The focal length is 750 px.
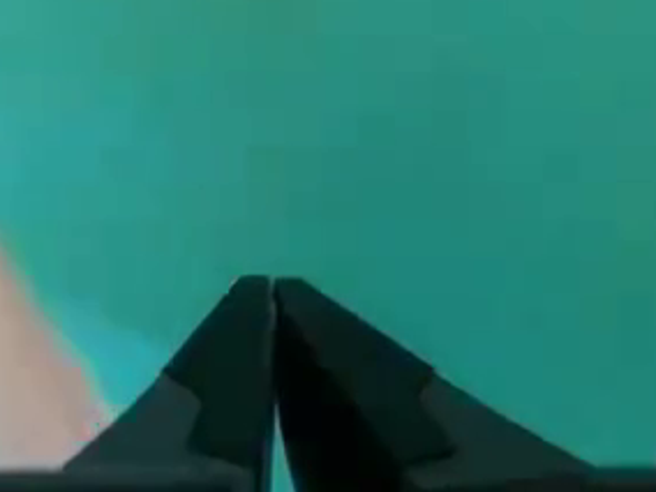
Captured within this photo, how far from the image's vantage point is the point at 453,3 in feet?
0.416

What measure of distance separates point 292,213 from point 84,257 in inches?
1.56

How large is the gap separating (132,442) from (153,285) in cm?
7.7

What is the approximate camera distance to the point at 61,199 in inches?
5.30

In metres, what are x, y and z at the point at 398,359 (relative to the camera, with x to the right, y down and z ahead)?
(0.007, 0.012, 0.082)

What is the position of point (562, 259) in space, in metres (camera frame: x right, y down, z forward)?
(0.038, 0.002, 0.132)

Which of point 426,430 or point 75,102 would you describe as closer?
point 426,430

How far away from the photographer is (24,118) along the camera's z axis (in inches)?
5.23

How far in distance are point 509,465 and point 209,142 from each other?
0.086 metres

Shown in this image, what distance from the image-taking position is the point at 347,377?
0.076 m

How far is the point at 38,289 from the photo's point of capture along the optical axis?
0.137 metres

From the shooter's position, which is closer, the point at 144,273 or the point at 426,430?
the point at 426,430

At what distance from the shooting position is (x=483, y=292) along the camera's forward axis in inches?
5.24

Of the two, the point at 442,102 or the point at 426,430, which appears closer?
the point at 426,430

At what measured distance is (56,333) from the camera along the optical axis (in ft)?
0.453

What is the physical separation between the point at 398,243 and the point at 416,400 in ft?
0.204

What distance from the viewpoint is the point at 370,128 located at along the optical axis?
0.130 metres

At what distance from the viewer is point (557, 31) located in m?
0.127

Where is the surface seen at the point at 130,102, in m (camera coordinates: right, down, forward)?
(-0.036, -0.026, 0.132)

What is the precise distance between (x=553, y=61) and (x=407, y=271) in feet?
0.137
